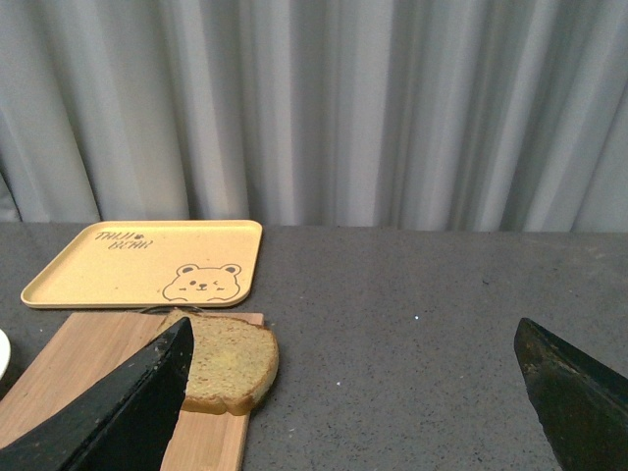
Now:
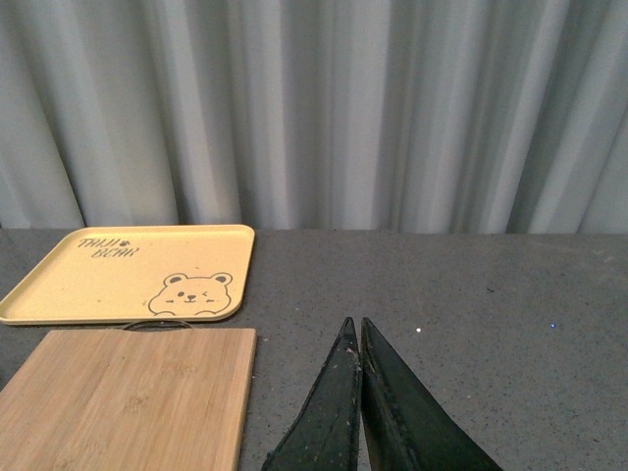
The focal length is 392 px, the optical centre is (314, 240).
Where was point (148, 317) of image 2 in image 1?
[163, 303]
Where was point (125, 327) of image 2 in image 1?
[141, 311]
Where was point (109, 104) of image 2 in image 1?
[128, 104]
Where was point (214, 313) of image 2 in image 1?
[224, 300]
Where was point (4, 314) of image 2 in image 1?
[29, 298]
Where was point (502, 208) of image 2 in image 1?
[499, 207]
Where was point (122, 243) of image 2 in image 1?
[136, 236]
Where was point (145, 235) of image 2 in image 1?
[158, 229]
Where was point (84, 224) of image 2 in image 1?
[101, 218]
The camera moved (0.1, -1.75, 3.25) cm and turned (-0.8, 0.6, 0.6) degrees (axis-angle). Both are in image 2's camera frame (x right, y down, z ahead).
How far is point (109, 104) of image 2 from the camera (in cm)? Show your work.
In image 1: (128, 104)
Lens distortion: small
With the camera's turn undone = (128, 104) rotated by (0.8, -0.6, -0.6) degrees = (121, 99)
Disparity in x = 121 − 109 = 12 px
Pixels from centre = 121 − 314 = -193 px
Depth = (focal length × move right − pixels from centre × move ahead) / disparity = (392 × 0.1 − (-193) × 3.25) / 12 = (39.2 − (-627.25)) / 12 = 666.45 / 12 = 55.5 cm
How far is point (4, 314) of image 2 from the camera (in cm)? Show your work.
In image 1: (29, 298)
Lens distortion: small
With the camera's turn undone = (29, 298) rotated by (0.8, -0.6, -0.6) degrees = (24, 296)
Disparity in x = 24 − 4 = 20 px
Pixels from centre = 24 − 314 = -290 px
Depth = (focal length × move right − pixels from centre × move ahead) / disparity = (392 × 0.1 − (-290) × 3.25) / 20 = (39.2 − (-942.5)) / 20 = 981.7 / 20 = 49.1 cm
